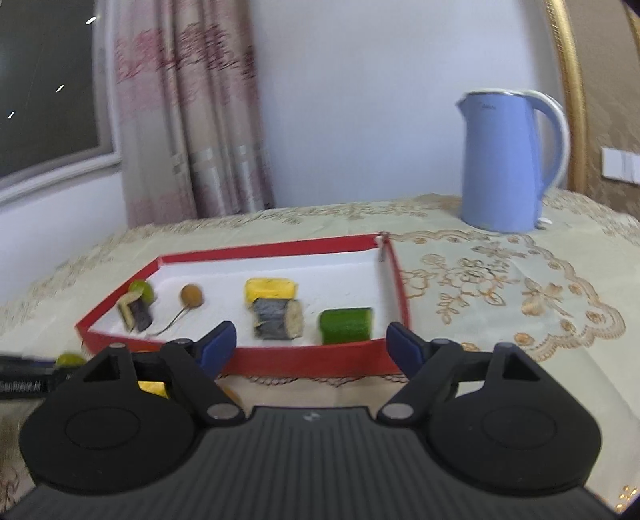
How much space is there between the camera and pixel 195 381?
67 mm

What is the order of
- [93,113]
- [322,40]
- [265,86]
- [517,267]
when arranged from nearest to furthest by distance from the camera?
[517,267], [93,113], [322,40], [265,86]

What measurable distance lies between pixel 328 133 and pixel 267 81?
16.46 inches

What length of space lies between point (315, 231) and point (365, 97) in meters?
0.805

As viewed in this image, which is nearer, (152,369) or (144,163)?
(152,369)

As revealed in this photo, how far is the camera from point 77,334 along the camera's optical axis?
0.904 feet

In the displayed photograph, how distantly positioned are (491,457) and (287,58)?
1.423 m

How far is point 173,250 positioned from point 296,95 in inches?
38.46

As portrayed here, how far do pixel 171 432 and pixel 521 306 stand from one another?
291mm

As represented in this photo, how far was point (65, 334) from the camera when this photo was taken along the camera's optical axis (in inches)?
10.83

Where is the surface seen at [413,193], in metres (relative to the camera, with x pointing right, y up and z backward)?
(0.397, 0.230, -1.077)

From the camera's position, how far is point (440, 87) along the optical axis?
0.859m

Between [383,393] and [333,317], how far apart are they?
2.55 inches

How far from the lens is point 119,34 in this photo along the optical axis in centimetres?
67.2

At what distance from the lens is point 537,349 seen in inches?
6.90

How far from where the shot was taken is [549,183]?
0.347 meters

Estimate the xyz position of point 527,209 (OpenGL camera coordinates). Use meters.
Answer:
(0.349, 0.072, -0.382)

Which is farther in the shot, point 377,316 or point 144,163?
point 144,163

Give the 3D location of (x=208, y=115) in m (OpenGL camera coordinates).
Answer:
(-0.352, 0.479, -0.916)

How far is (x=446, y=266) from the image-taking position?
32.9cm

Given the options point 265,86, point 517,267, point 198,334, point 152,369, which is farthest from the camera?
point 265,86

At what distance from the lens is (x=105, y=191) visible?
0.896 m

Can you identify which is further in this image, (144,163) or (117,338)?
(144,163)
